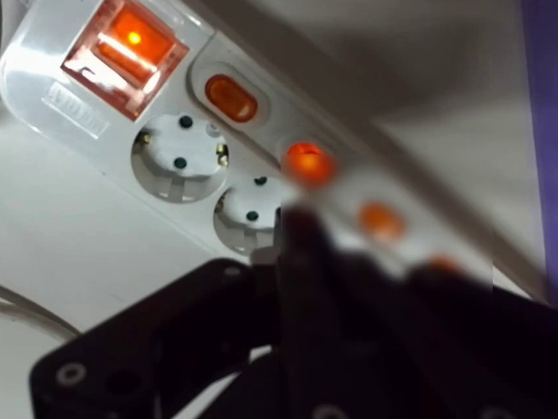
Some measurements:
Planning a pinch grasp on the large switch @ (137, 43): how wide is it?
I'd estimate 3.3 centimetres.
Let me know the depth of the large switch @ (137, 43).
I'd estimate 17.0 centimetres.
